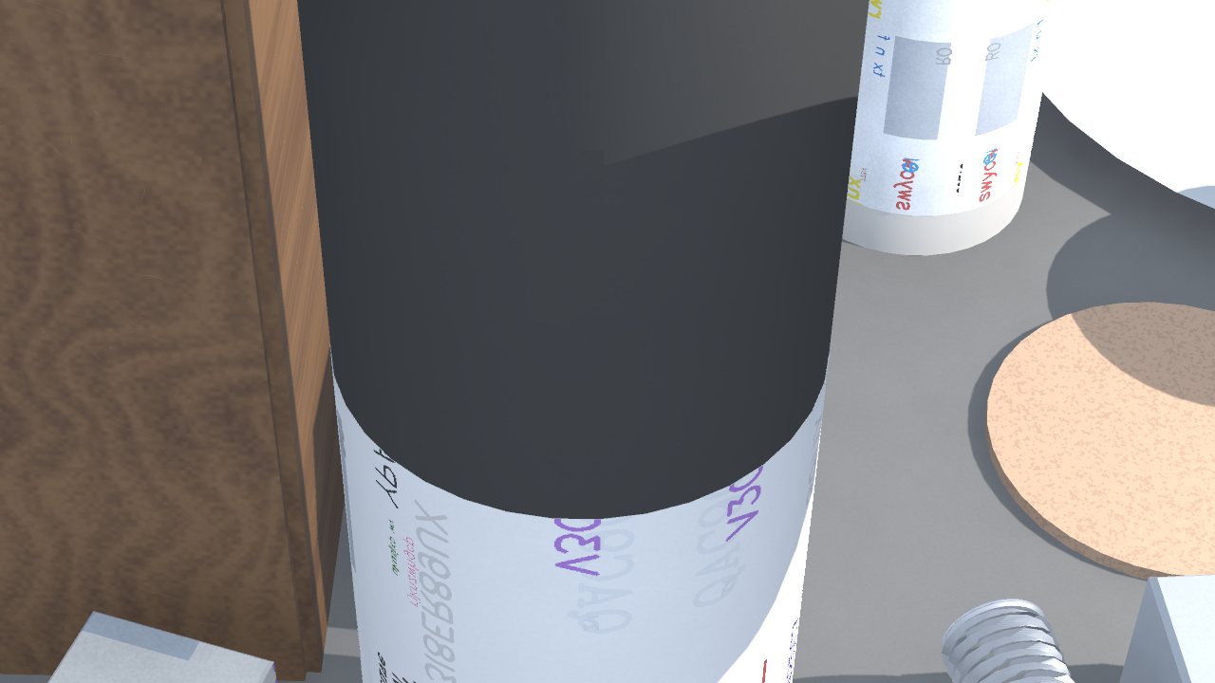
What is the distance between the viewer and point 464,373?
0.356m

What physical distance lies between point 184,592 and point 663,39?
0.249 m

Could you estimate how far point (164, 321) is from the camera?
46.1cm

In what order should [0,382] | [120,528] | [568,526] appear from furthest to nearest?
1. [120,528]
2. [0,382]
3. [568,526]

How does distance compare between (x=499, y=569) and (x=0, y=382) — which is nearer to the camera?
(x=499, y=569)

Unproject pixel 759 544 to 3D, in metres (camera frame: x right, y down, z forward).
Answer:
(0.026, 0.035, 0.398)

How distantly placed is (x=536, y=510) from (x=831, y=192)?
7.1 centimetres

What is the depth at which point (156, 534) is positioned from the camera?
507 millimetres

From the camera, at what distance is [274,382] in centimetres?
47.7

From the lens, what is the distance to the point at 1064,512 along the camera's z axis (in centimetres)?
57.9

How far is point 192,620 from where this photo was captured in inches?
20.77

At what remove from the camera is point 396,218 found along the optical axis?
0.342m

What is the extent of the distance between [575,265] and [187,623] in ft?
0.745

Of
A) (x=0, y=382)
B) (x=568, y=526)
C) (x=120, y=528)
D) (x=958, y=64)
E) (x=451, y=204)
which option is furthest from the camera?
(x=958, y=64)

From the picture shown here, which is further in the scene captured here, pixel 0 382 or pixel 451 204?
pixel 0 382

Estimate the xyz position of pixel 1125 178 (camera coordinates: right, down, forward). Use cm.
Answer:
(15.4, -4.8, 68.1)

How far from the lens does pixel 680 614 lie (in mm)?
396

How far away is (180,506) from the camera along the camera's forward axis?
50.0 cm

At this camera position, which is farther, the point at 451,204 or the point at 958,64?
the point at 958,64

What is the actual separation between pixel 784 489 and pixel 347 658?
185 mm

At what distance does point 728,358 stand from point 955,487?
0.246 m

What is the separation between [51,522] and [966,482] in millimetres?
232

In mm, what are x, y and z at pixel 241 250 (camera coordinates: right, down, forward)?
(-72, -18, 448)
